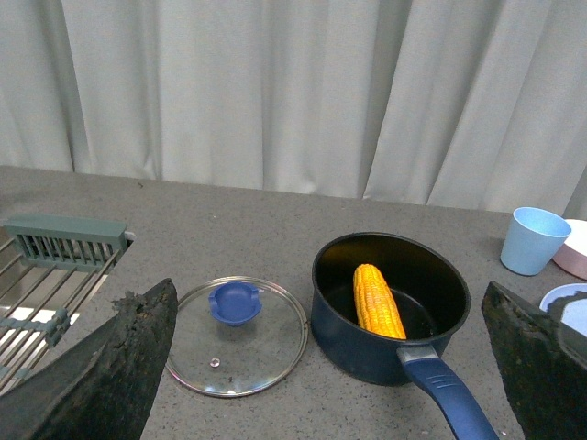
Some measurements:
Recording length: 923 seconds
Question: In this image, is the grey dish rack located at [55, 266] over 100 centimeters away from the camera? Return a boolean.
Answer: False

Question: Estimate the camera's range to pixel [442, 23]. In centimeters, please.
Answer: 53.4

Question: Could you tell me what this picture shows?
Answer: A robot's-eye view of a grey speckled countertop with kitchen items on it, including a dark pot, a round lid, a slatted rack and some cups, against a white panelled wall.

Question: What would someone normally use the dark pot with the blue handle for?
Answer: Cooking food

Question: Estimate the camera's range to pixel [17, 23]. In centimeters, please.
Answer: 58.5

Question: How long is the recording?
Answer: The recording is 923 seconds long.

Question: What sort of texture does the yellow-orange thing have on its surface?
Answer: Bumpy, with rows of kernels

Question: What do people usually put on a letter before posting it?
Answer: A stamp

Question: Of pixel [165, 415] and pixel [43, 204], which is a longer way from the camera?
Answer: pixel [43, 204]

